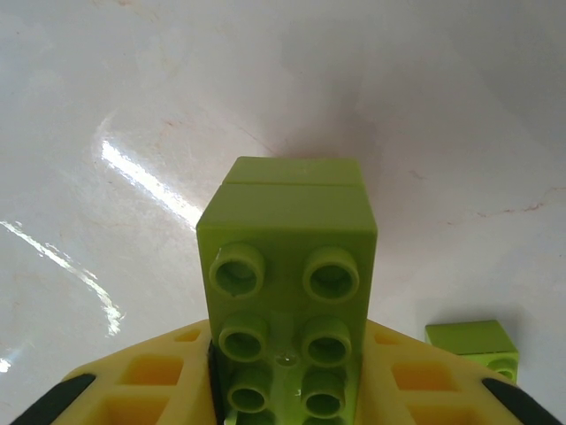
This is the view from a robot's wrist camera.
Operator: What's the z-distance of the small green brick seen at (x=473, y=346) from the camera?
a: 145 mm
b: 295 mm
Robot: a
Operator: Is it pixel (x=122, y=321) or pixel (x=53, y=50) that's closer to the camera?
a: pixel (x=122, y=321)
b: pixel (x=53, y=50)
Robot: b
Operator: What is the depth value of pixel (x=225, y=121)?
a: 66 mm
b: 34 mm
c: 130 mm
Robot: c
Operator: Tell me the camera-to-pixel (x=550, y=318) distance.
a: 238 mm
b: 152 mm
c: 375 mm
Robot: b
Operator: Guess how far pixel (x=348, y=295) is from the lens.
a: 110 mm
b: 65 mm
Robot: b
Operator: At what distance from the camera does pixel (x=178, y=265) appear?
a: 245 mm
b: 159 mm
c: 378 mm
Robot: b
